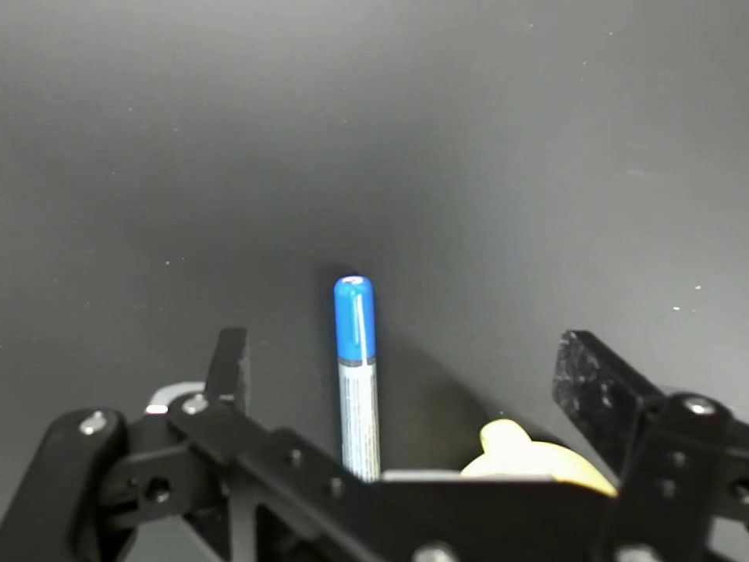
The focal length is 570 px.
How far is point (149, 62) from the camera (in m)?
0.243
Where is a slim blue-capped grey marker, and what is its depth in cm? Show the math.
Location: (356, 374)
Edge pixels: (337, 379), (376, 377)
Span in the image = √((376 − 337)² + (379 − 377)²) = 39 px
Real span ≈ 1.9 cm
Depth = focal length × real span ÷ span in the image = 570 × 1.9 ÷ 39 = 27.8 cm
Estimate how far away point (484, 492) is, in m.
0.093
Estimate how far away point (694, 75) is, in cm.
24.3
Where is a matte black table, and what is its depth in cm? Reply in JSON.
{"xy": [30, 195], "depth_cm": 25.9}
